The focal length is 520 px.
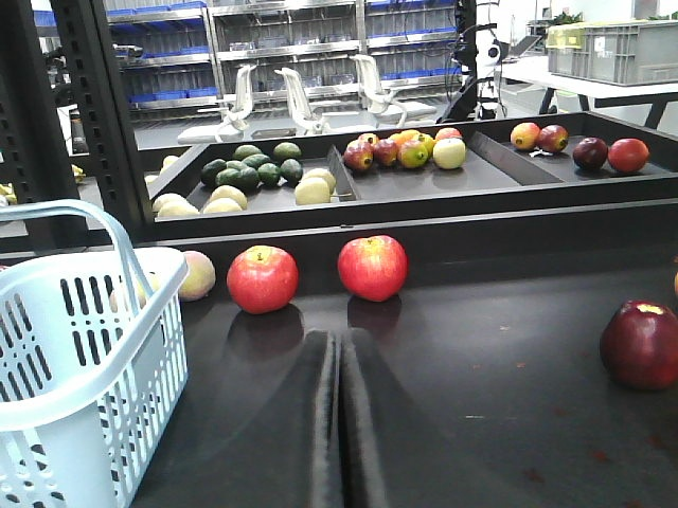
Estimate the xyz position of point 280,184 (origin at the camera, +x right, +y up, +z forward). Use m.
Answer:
(-0.140, 0.141, 1.351)

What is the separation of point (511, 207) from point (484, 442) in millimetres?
541

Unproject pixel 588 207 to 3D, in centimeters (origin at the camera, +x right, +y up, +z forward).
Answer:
(39.7, 4.9, 82.0)

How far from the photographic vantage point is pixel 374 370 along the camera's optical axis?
0.316 feet

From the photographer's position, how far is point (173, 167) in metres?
1.331

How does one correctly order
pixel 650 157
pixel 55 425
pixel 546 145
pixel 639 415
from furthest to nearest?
pixel 546 145, pixel 650 157, pixel 639 415, pixel 55 425

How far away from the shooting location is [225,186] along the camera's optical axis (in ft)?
3.565

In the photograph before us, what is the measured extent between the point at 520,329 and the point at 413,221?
0.257 metres

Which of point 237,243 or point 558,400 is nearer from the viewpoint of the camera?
point 558,400

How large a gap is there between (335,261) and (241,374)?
28.0 centimetres

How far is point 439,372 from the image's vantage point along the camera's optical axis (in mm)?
574

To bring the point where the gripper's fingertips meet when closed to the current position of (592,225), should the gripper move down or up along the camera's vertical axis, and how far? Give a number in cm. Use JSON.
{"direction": "up", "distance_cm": 5.1}

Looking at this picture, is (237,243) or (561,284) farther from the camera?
(237,243)

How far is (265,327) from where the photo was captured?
699mm

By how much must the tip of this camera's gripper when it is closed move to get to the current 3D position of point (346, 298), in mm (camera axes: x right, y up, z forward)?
(18, -57, 633)

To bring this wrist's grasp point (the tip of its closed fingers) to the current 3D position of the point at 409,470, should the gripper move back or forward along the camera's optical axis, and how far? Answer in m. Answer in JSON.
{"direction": "back", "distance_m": 0.055}

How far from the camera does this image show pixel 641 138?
1.260 metres

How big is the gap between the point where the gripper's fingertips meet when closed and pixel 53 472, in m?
0.338

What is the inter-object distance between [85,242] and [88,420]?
0.621 m

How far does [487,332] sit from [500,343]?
27 millimetres

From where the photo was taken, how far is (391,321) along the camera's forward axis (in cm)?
68.5

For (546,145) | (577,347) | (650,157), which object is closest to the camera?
(577,347)

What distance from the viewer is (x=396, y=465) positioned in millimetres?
67

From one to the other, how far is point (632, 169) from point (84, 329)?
1.130 meters

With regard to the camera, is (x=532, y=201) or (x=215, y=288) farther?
(x=532, y=201)

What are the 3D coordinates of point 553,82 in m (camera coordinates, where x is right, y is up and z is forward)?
(0.981, 0.705, 2.350)

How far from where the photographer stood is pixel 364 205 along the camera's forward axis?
3.010 feet
